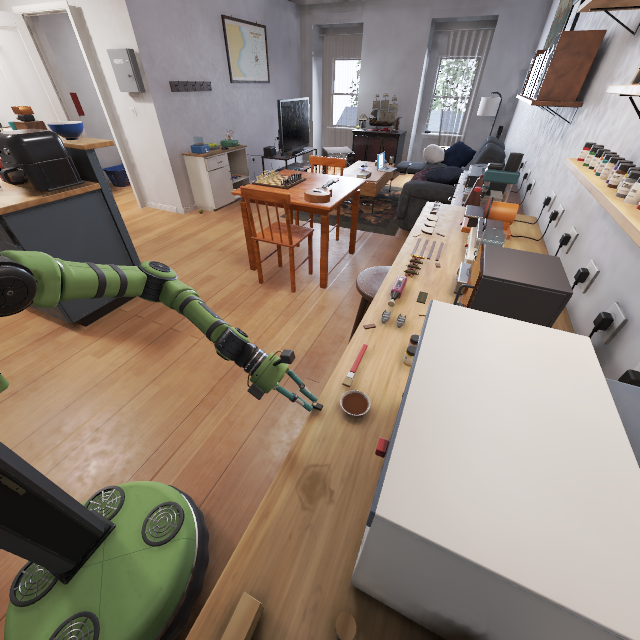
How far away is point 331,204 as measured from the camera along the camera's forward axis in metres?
2.217

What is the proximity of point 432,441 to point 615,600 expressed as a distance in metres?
0.165

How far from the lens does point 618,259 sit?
0.822m

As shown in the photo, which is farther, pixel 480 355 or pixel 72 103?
pixel 72 103

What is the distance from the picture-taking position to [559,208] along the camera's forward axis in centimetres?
137.9

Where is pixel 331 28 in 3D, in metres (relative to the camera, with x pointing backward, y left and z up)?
(-5.505, -0.215, 5.439)

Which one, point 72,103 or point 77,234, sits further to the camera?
point 72,103

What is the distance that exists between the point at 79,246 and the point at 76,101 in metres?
3.685

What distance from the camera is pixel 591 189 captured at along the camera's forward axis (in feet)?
2.507

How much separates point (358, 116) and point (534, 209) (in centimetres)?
513.1

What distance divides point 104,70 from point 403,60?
4490 millimetres

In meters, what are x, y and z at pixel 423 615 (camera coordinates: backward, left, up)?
(-0.390, -0.137, -0.391)

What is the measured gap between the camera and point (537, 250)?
1.391 metres

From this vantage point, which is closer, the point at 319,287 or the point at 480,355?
the point at 480,355

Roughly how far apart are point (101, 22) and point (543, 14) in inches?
221.28

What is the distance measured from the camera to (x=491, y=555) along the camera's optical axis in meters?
0.248

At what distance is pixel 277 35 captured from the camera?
4867mm

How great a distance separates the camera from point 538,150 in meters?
2.222

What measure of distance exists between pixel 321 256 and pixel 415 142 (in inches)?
197.44

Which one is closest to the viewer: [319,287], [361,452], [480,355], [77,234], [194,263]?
[480,355]

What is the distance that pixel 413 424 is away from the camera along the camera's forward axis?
0.343 metres

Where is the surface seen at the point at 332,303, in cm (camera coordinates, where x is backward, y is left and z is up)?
(-251.1, -10.6, 14.0)

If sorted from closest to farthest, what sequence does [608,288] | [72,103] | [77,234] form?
[608,288]
[77,234]
[72,103]
